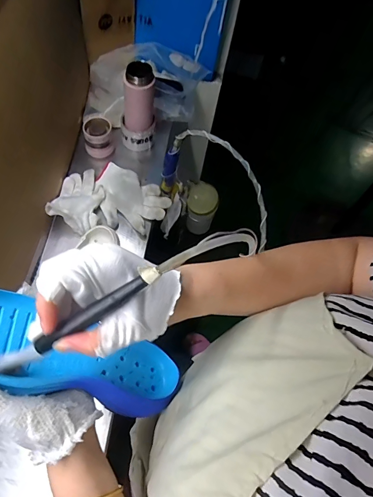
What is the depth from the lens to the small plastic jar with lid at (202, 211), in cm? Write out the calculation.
Edge pixels: (206, 182), (196, 235)
Real size across the line of sight ≈ 13.3 cm
Size in pixels = √((206 − 196)² + (235 − 182)²) = 54 px
Focal length ≈ 340 px
Distance from the camera = focal length × real size / size in pixels = 340 × 13.3 / 54 = 83.7 cm
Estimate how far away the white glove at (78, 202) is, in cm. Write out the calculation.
Edge pixels: (94, 170), (60, 217)
Real size across the line of sight ≈ 12.2 cm
Size in pixels = √((94 − 60)² + (217 − 170)²) = 58 px
Distance from the camera = focal length × real size / size in pixels = 340 × 12.2 / 58 = 71.5 cm
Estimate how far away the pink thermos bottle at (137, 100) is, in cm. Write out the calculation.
Edge pixels: (138, 61), (137, 152)
Real size across the line of sight ≈ 20.1 cm
Size in pixels = √((138 − 137)² + (152 − 61)²) = 91 px
Distance from the camera = focal length × real size / size in pixels = 340 × 20.1 / 91 = 75.1 cm
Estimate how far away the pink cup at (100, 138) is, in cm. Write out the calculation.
Edge pixels: (95, 115), (100, 160)
Real size across the line of sight ≈ 10.6 cm
Size in pixels = √((100 − 95)² + (160 − 115)²) = 45 px
Distance from the camera = focal length × real size / size in pixels = 340 × 10.6 / 45 = 80.1 cm
